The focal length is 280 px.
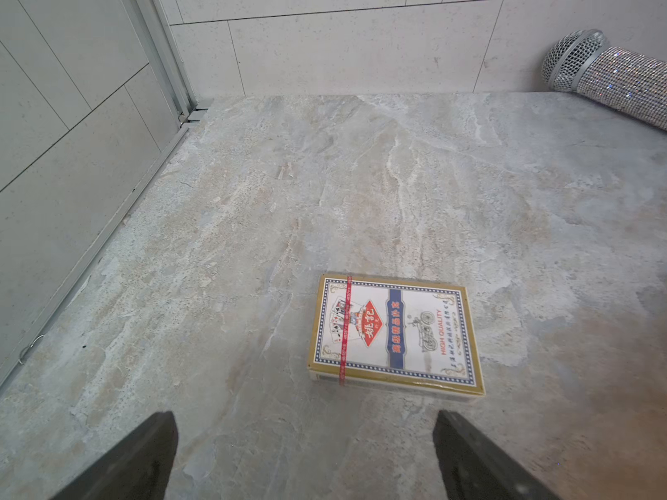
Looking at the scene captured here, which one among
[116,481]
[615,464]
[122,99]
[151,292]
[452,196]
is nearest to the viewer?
[116,481]

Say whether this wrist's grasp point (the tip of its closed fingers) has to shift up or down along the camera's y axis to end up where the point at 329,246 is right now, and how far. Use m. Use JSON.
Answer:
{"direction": "up", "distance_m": 0.056}

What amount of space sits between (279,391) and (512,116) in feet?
1.091

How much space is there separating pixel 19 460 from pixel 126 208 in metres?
0.230

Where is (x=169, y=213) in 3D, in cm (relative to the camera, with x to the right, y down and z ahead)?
(-15.3, -3.2, 24.9)

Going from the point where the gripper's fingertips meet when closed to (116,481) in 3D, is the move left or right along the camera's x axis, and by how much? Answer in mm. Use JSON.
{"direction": "left", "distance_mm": 41}

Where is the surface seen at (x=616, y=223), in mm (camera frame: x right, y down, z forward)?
(199, -17, 220)

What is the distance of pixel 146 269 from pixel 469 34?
38.9cm

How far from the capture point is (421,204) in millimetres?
238

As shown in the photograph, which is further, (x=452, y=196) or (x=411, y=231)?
(x=452, y=196)

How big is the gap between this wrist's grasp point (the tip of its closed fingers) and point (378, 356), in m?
0.064

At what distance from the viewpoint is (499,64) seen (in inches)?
13.47

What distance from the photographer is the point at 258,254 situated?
214mm

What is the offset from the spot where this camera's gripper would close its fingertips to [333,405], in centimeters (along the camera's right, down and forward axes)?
(0.9, 2.5, 5.8)

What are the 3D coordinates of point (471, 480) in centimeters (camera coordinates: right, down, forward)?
(3.6, 5.7, 7.5)

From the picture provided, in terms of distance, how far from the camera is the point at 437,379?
0.463 feet

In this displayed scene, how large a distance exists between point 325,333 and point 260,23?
13.91 inches

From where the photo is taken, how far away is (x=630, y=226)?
8.57 inches

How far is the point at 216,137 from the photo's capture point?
328 millimetres

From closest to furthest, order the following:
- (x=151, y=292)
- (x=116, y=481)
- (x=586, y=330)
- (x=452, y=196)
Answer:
(x=116, y=481), (x=586, y=330), (x=151, y=292), (x=452, y=196)

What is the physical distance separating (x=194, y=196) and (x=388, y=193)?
18.1 cm

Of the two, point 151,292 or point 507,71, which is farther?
point 507,71

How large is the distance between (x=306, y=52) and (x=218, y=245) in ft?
0.860

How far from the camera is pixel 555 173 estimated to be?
0.832 feet

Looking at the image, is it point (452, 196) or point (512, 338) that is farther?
point (452, 196)

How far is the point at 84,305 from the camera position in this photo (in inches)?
7.60

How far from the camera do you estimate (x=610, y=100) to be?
29.9 cm
